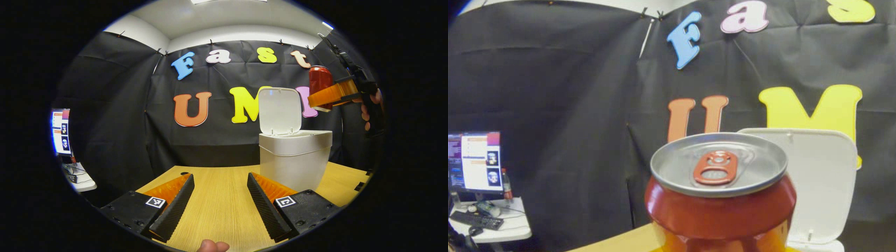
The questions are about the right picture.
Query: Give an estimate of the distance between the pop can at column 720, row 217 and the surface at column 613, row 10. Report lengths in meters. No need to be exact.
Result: It's about 1.51 meters.
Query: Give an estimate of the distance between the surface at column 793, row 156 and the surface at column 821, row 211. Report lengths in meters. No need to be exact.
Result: It's about 0.10 meters.
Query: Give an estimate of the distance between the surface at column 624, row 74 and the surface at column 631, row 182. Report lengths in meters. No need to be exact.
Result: It's about 0.72 meters.
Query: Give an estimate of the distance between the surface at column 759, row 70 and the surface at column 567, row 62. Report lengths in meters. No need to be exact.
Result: It's about 0.99 meters.
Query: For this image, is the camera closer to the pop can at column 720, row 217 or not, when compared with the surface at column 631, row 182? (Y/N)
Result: Y
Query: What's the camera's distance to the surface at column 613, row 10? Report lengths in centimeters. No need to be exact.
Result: That's 118 centimeters.
